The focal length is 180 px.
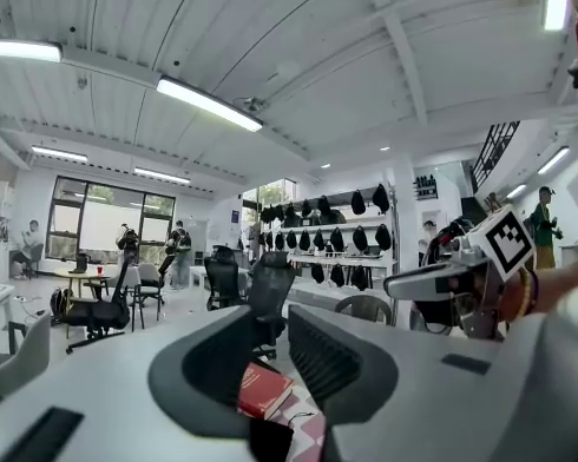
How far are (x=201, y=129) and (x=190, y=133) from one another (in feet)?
0.802

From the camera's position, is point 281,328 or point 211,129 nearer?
point 281,328

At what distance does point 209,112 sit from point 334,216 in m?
2.185

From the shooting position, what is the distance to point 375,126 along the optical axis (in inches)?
89.77

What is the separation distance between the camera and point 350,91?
1.675m

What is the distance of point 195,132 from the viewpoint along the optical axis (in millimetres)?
2343

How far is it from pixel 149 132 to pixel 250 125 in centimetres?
190.1

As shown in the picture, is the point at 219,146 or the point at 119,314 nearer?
the point at 119,314

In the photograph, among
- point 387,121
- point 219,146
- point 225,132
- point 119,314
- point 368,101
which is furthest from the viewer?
point 219,146

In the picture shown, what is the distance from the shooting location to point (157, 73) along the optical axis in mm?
1141

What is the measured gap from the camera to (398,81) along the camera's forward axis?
1441 millimetres

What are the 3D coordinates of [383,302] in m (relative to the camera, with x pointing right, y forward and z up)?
(0.926, 1.595, -0.694)

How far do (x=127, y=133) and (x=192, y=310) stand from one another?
3.241 metres

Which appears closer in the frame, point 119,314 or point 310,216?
point 119,314

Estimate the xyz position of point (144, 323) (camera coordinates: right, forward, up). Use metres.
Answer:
(-1.904, 1.809, -1.296)

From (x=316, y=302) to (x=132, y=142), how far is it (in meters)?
4.372

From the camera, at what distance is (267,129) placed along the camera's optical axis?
7.627 ft

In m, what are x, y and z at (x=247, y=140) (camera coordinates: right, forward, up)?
(-0.682, 2.703, 1.517)

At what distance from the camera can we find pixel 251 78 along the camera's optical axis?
1484mm

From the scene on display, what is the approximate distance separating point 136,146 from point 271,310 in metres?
3.637

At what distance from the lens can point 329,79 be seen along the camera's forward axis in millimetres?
1524

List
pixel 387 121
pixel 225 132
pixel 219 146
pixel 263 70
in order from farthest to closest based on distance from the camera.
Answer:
1. pixel 219 146
2. pixel 225 132
3. pixel 387 121
4. pixel 263 70

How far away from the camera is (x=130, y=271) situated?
169.0cm
